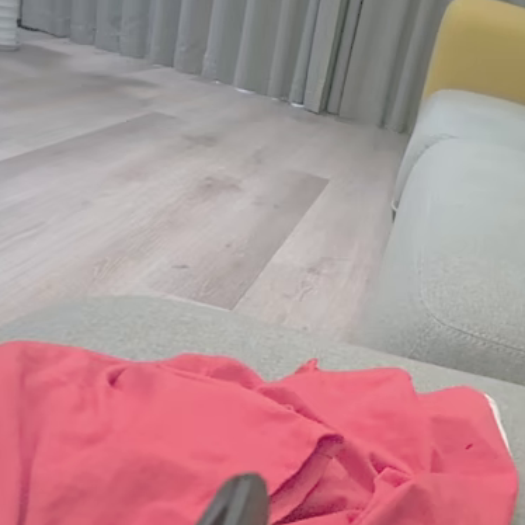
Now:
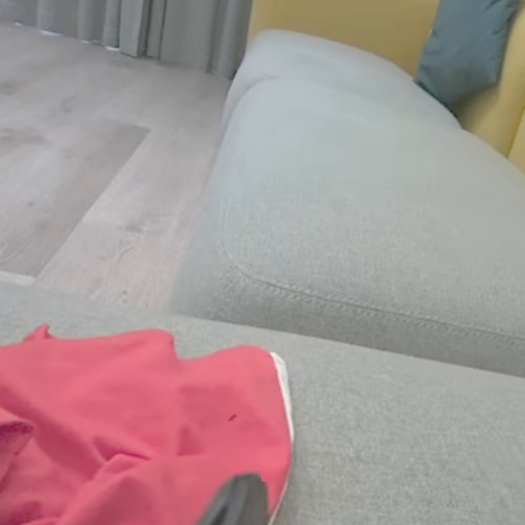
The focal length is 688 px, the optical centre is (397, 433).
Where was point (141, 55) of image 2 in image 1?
[322, 111]
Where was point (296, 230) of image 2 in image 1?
[487, 284]
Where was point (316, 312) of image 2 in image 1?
[502, 359]
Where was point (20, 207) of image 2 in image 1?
[219, 246]
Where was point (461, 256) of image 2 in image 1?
out of view
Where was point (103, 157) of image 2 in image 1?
[288, 204]
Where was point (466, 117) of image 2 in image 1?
out of view
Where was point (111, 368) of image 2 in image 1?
[372, 398]
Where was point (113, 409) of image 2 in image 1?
[377, 431]
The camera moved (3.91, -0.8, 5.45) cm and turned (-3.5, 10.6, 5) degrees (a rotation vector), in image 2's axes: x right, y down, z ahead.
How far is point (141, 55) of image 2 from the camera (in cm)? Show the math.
In image 1: (322, 111)
Lens distortion: too large to triangulate
Depth by eye: about 312.4 cm
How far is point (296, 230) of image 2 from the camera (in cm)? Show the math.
In image 1: (487, 284)
Lens distortion: small
With the camera's turn undone = (487, 284) rotated by (3.5, -10.6, -5) degrees = (344, 238)
Shift in x = 344 - 296 = 48 px
Pixels from centre = 344 - 397 = -53 px
Depth = (focal length * move right - pixels from centre * move ahead) / shift = (688 * 3.91 - (-53) * 5.45) / 48 = (2690.08 - (-288.85)) / 48 = 2978.93 / 48 = 62.1 cm
